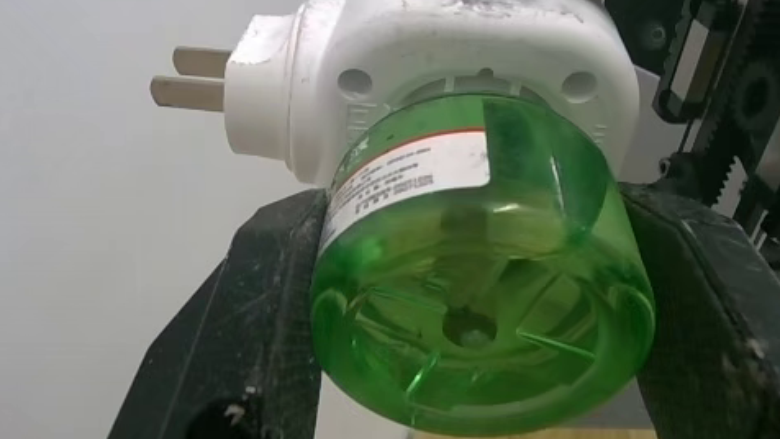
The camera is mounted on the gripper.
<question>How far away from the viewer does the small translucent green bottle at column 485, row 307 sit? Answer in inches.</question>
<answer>The small translucent green bottle at column 485, row 307 sits 3.0 in from the camera.</answer>
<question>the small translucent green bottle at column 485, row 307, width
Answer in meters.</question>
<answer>The span of the small translucent green bottle at column 485, row 307 from edge to edge is 0.036 m.</answer>
